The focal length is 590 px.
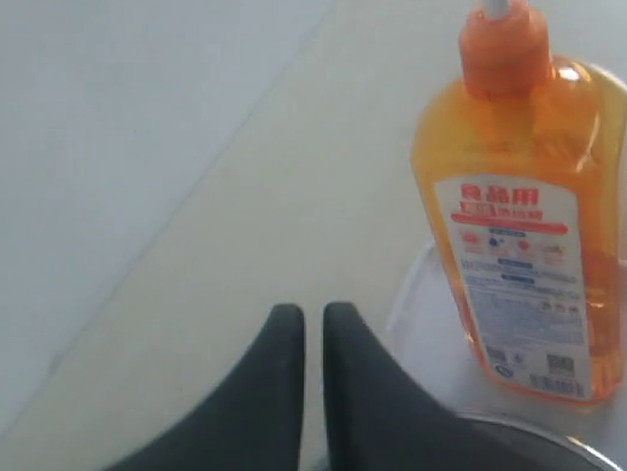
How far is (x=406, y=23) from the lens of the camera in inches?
28.67

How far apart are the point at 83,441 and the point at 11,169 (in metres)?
0.233

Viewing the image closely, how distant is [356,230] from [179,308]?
181mm

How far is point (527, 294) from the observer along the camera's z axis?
305mm

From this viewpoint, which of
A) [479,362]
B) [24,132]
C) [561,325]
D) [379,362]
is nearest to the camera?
[379,362]

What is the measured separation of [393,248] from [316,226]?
0.085 metres

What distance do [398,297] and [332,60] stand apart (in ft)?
1.249

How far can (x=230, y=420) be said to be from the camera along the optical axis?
81 mm

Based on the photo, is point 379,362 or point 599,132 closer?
point 379,362

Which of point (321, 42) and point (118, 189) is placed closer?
point (118, 189)

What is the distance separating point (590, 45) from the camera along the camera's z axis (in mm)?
578

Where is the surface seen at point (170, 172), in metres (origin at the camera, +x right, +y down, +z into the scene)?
(-0.154, -0.069, 0.639)

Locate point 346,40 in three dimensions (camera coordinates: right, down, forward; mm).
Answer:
(43, -251, 757)

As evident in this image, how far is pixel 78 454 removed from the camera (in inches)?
19.54

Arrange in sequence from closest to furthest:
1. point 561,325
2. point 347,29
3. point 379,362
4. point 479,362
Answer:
point 379,362 → point 561,325 → point 479,362 → point 347,29

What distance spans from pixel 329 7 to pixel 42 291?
1.726 feet

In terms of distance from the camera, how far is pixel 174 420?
48.1 cm

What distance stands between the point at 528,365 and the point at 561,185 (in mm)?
152

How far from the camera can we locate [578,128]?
0.793 feet

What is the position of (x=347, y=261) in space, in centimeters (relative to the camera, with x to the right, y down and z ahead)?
(3.0, 2.3, 51.8)

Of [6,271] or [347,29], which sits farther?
[347,29]

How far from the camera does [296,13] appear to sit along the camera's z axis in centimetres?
75.7

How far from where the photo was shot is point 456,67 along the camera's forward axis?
63.5 cm
